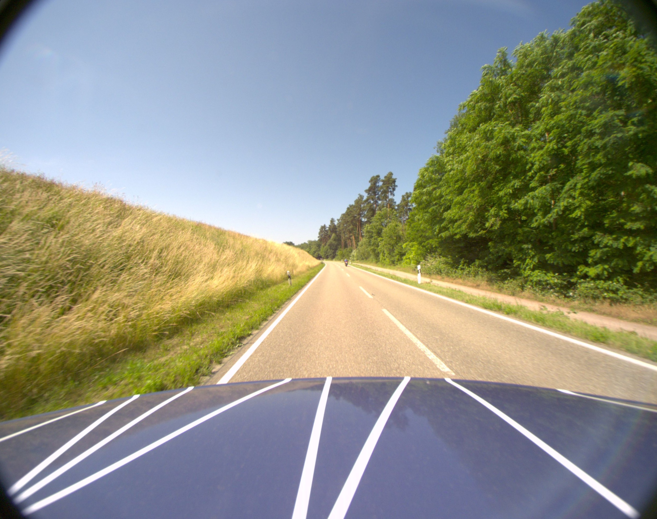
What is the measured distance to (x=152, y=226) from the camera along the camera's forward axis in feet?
35.7

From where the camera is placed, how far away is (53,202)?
7080mm

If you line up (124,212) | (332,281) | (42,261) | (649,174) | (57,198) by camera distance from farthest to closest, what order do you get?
(332,281), (124,212), (57,198), (649,174), (42,261)

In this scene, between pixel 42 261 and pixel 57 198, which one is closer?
pixel 42 261

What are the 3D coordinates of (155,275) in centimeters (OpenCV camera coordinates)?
(-594, 47, 784)

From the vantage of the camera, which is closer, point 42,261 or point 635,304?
point 42,261

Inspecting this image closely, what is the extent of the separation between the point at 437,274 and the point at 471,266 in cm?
353

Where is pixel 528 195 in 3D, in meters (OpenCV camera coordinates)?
(8.53, -2.88, 9.91)

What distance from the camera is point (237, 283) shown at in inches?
351

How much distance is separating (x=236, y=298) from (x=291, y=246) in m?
41.3

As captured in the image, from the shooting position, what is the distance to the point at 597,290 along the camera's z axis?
8.65 meters

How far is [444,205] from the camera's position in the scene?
1705cm

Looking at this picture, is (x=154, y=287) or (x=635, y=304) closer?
(x=154, y=287)

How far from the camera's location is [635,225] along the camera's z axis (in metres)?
7.77

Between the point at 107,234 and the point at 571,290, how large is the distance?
61.0ft

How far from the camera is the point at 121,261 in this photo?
694 cm

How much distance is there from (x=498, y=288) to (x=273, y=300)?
12704 mm

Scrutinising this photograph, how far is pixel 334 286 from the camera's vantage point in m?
14.1

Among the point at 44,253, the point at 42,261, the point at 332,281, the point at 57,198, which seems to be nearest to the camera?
the point at 42,261

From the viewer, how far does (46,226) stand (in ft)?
21.6

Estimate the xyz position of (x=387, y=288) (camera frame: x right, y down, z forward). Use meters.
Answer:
(3.15, 1.45, 12.54)

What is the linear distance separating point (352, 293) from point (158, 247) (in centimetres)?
851

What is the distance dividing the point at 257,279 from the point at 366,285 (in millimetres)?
6390
